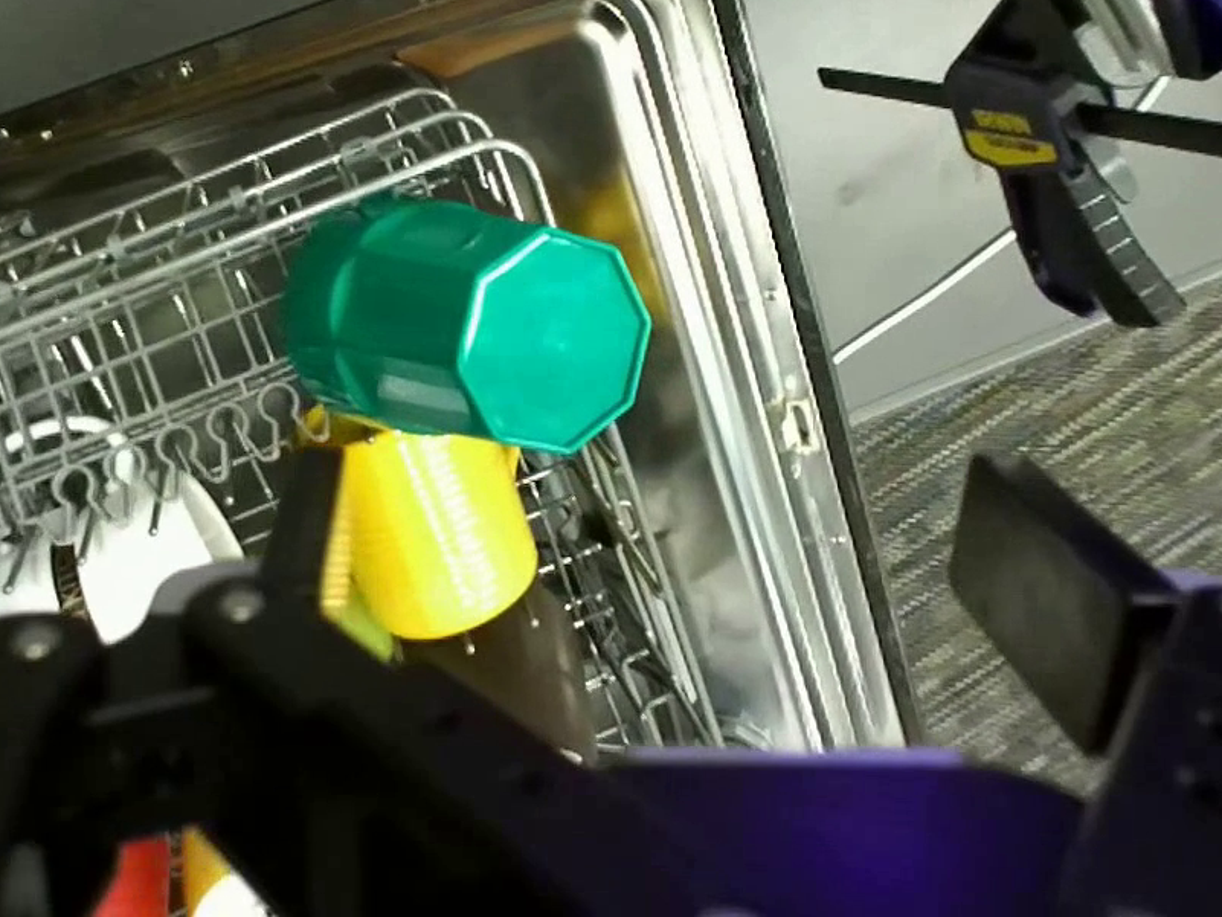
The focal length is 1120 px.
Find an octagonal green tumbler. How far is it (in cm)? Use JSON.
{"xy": [467, 316], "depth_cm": 31.5}
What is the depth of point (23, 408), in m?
0.406
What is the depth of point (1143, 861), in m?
0.074
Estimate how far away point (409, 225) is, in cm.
36.2
